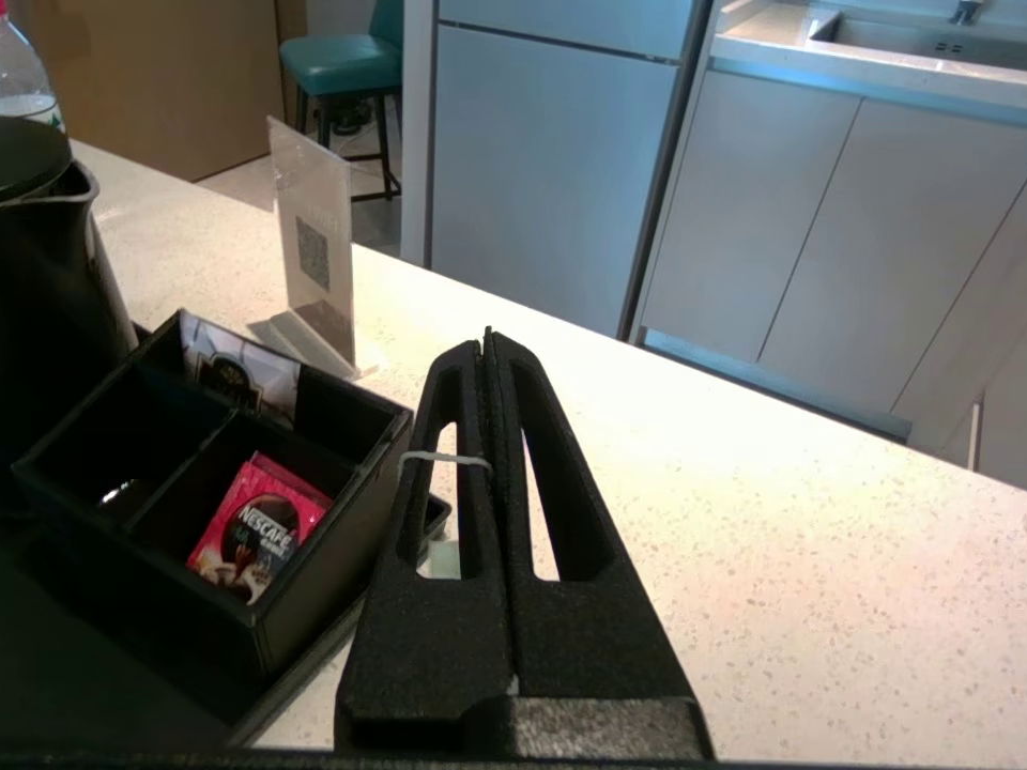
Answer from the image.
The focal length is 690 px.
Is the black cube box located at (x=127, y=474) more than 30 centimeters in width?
no

